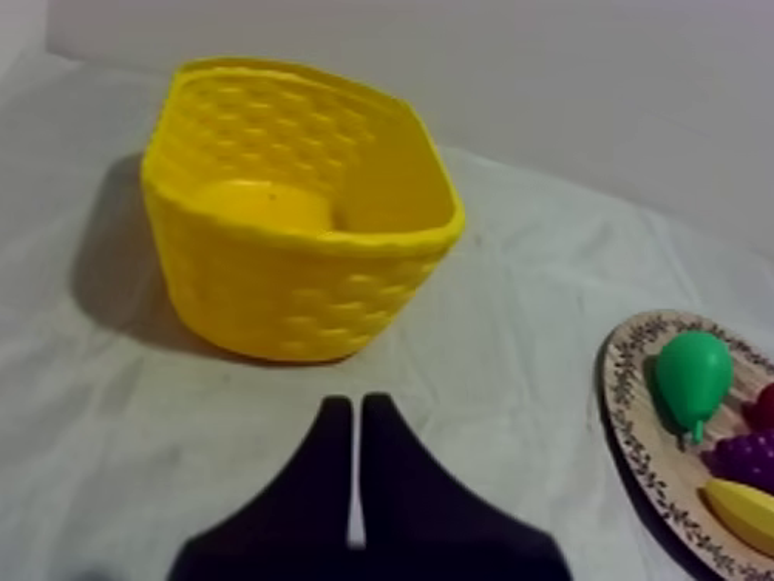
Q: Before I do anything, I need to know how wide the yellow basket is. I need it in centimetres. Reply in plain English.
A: It's about 17.4 cm across.
